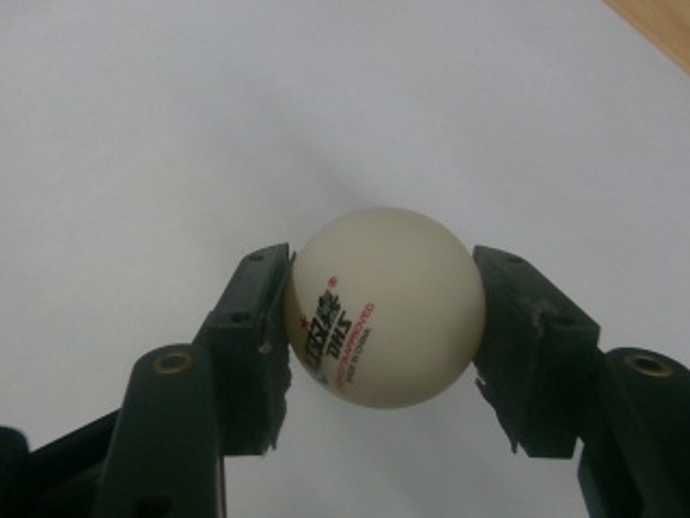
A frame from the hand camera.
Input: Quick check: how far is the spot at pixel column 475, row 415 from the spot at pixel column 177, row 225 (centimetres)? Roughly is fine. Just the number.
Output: 17
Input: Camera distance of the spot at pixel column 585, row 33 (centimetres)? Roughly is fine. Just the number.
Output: 32
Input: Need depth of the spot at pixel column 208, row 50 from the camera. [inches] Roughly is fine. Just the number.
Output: 11
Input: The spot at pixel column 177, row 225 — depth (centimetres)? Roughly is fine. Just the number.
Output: 24
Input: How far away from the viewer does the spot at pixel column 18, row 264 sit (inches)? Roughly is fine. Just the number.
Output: 9
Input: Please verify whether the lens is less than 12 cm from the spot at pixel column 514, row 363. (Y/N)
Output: Y.
